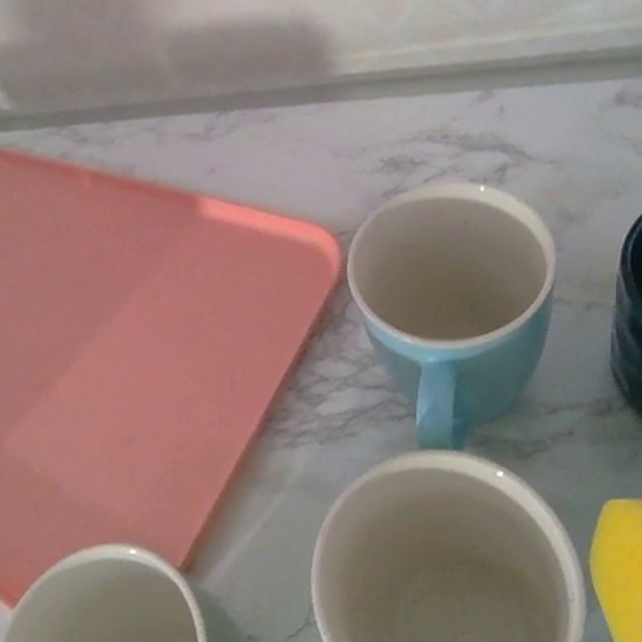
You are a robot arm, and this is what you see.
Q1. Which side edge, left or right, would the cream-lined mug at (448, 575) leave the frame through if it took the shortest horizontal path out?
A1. right

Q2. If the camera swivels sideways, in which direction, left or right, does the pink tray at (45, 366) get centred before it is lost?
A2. left

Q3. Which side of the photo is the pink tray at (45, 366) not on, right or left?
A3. right

